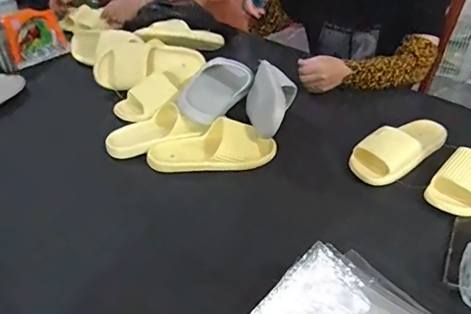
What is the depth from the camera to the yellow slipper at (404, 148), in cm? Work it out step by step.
Edges: (359, 180), (436, 122)
Real span across the line of sight ≈ 18.4 cm
Span in the image = √((436 - 359)² + (180 - 122)²) = 96 px
Focal length ≈ 430 px
Depth = focal length × real span / span in the image = 430 × 18.4 / 96 = 82.4 cm
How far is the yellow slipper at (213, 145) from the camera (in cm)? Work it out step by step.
Edges: (148, 149), (276, 145)
Real span across the line of sight ≈ 24.4 cm
Span in the image = √((276 - 148)² + (149 - 145)²) = 128 px
Depth = focal length × real span / span in the image = 430 × 24.4 / 128 = 82.0 cm
